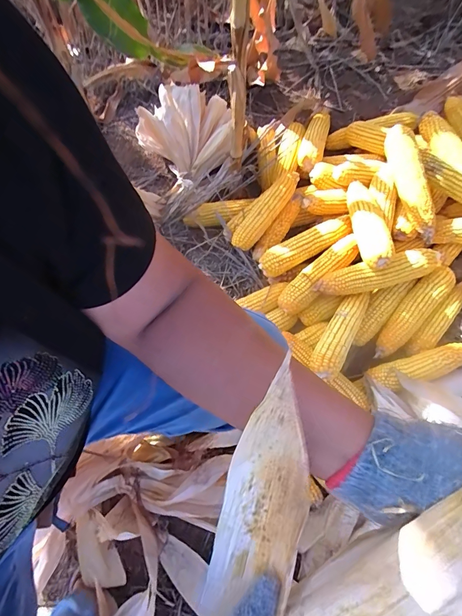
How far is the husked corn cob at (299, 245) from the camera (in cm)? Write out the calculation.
Endpoints: (260, 269), (351, 223)
Real size ≈ 21.8 cm
Apparent size = √((351 - 260)² + (269 - 223)²) = 102 px
Focal length ≈ 350 px
Depth = focal length × real size / apparent size = 350 × 21.8 / 102 = 74.8 cm
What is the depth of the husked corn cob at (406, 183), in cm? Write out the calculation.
Endpoints: (394, 124), (428, 244)
Real size ≈ 25.5 cm
Apparent size = √((428 - 394)² + (244 - 124)²) = 125 px
Depth = focal length × real size / apparent size = 350 × 25.5 / 125 = 71.4 cm
